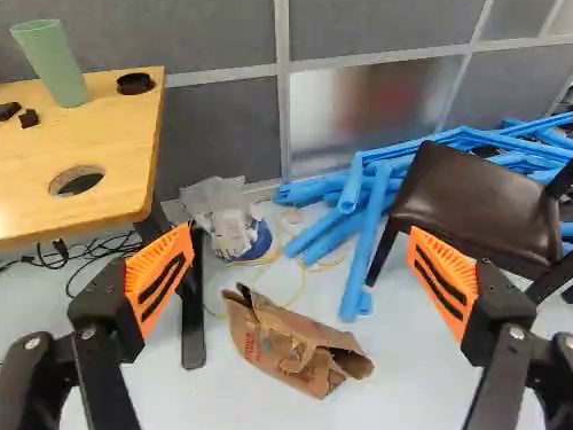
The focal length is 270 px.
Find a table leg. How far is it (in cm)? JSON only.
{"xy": [155, 224], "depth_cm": 64.3}
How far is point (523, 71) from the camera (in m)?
1.36
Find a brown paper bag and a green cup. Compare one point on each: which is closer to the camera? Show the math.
Brown paper bag: pixel (295, 349), depth ~ 64.7 cm
Green cup: pixel (42, 40), depth ~ 52.1 cm
Comparison: 52.1 < 64.7
Closer: green cup
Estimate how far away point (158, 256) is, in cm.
14.4
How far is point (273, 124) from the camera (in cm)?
110.0
